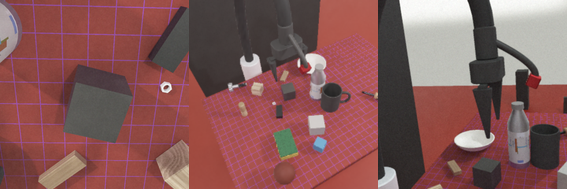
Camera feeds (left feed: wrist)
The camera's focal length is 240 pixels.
- L/R of the nut at <167, 90> w.r.t. gripper: right
- fingertip advance needed to reach the cube at <183, 168> (cm): 10.0
- required lateral move for the cube at <183, 168>: right
